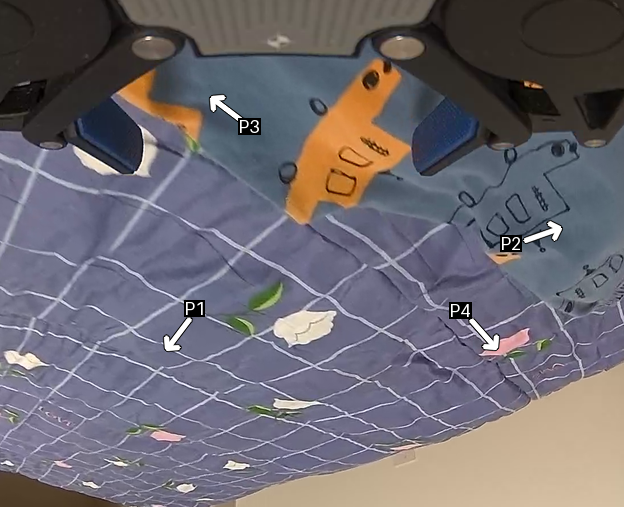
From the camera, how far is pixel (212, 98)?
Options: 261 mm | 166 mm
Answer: 166 mm
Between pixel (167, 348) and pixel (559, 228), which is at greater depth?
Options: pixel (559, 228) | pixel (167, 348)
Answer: pixel (167, 348)
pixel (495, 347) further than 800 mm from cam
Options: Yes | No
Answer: No
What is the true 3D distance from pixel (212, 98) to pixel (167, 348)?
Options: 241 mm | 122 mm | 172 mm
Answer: 241 mm
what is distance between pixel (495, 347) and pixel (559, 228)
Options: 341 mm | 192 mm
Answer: 192 mm
